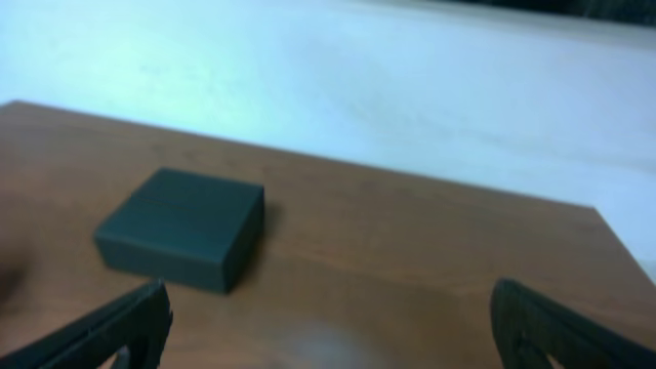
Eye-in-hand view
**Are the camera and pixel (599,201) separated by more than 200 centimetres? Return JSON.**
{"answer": false}

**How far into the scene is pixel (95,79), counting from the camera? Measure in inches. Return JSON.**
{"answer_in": 35.8}

